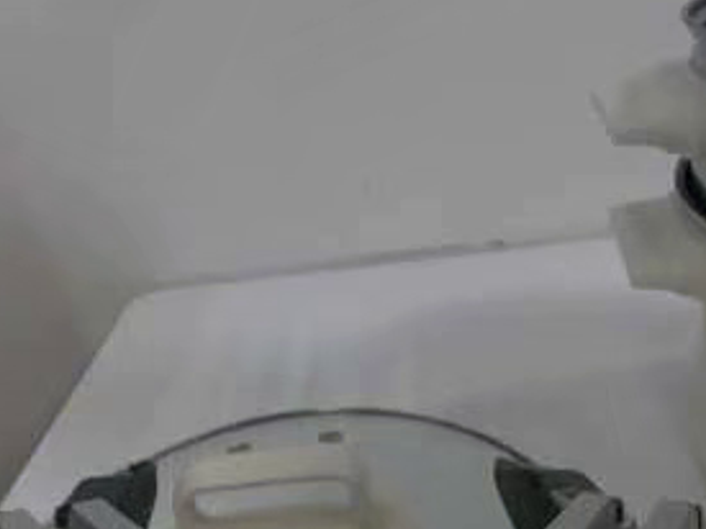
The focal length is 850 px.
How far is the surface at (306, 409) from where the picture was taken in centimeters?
The distance between the lens and the surface at (306, 409) is 52.6 centimeters.
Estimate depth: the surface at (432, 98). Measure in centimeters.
Seen from the camera, the surface at (432, 98) lies at a depth of 68.2 centimeters.
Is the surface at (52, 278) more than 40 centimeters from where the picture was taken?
yes
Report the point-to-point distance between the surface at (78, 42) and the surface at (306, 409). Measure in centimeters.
Going straight from the surface at (78, 42) to the surface at (306, 409) covers 36.1 centimeters.
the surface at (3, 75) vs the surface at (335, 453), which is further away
Of the surface at (3, 75) and the surface at (335, 453), the one sitting further away is the surface at (3, 75).
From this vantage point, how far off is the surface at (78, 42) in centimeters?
Relative to the camera, the surface at (78, 42) sits at a depth of 66.9 centimeters.
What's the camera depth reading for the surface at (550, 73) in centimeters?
The surface at (550, 73) appears at a camera distance of 67.4 centimeters.
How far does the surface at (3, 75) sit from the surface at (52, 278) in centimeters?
Measured point to point, the surface at (52, 278) and the surface at (3, 75) are 18.1 centimeters apart.
